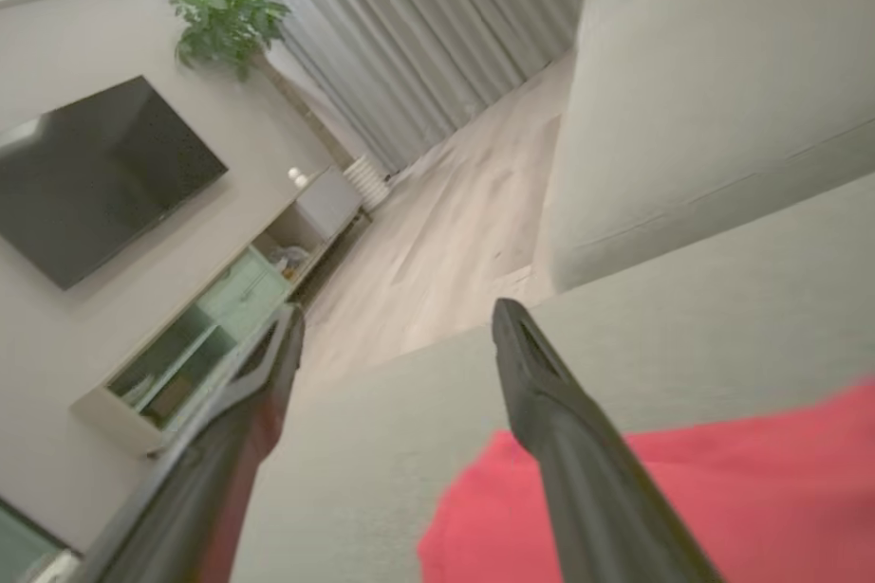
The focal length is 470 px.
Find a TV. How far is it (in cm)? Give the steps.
Location: (80, 176)
Edge pixels: (40, 116), (131, 241)
Size in pixels = √((131 − 40)² + (241 − 116)²) = 155 px
Actual size ≈ 70.6 cm
Distance from the camera = focal length × actual size / size in pixels = 470 × 70.6 / 155 = 214.1 cm
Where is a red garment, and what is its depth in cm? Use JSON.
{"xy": [834, 491], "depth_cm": 13.2}
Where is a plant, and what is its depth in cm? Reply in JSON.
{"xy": [223, 3], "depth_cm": 280.2}
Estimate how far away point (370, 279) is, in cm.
222.0
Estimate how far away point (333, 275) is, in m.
2.790
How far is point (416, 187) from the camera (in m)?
3.100
